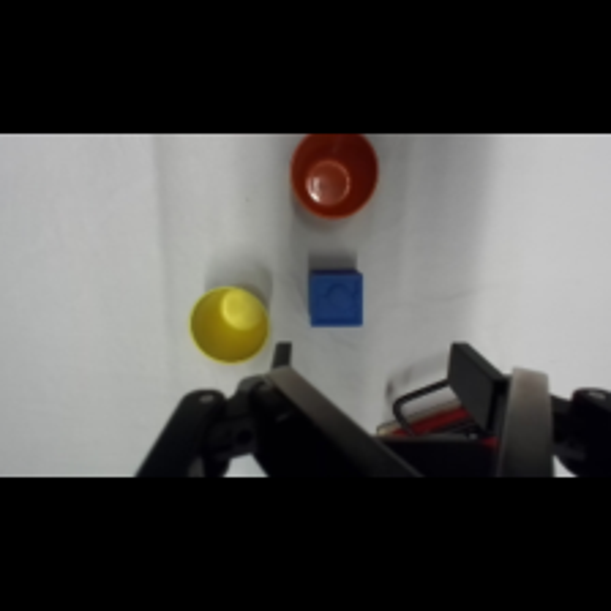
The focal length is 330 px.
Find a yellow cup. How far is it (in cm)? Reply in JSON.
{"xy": [230, 325], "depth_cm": 40.6}
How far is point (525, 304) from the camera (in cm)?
41.5
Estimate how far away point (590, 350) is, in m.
0.430
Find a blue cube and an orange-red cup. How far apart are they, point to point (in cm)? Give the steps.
Blue cube: at (336, 298), depth ≈ 36.0 cm
Orange-red cup: at (334, 175), depth ≈ 37.1 cm
Offset across the image ≈ 13.9 cm
Depth offset = 37.1 − 36.0 = 1.1 cm
Distance = √(offset across the image² + depth offset²) = √(13.9² + 1.1²) = 13.9 cm
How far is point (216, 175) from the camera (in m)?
0.374
